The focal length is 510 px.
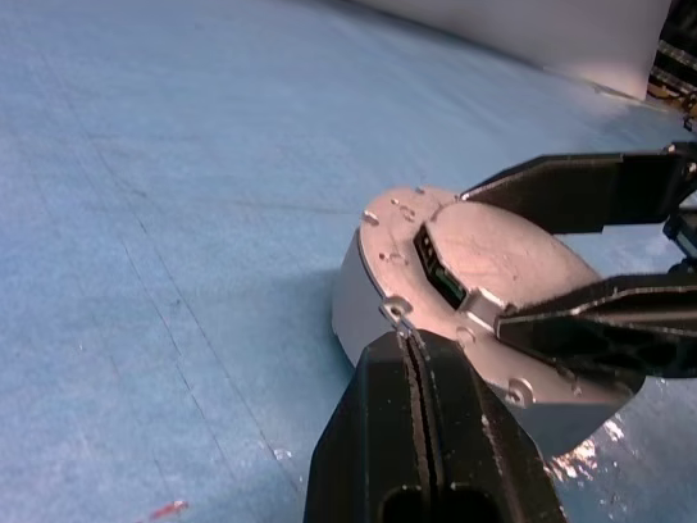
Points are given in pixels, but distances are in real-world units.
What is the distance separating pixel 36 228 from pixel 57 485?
7.7 cm

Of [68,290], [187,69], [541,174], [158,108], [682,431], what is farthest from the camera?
[187,69]

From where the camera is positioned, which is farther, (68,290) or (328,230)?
(328,230)

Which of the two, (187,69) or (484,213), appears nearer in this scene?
(484,213)

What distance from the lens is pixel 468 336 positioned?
4.80 inches

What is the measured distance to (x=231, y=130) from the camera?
0.23 metres

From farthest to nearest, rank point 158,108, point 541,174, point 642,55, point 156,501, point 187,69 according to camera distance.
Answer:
1. point 642,55
2. point 187,69
3. point 158,108
4. point 541,174
5. point 156,501

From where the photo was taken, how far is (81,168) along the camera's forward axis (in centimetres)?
17.0

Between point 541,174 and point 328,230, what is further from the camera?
point 328,230

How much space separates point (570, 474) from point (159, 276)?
0.14m

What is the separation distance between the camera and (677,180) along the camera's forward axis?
0.16 metres

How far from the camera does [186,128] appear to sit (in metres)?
0.22

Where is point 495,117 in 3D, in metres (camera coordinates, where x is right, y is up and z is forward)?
(0.128, 0.125, 0.440)

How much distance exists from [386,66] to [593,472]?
0.36 meters

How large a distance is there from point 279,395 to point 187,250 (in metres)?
0.06

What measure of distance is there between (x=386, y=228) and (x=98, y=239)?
84 millimetres

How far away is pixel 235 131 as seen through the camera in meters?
0.23

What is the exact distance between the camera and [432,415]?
69mm

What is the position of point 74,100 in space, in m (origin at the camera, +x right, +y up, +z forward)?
(-0.107, 0.063, 0.201)

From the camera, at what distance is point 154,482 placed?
10.2 centimetres

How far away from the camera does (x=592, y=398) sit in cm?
11.7

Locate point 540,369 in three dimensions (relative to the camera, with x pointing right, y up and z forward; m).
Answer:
(0.046, -0.026, 0.119)

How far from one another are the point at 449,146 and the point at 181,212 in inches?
8.23
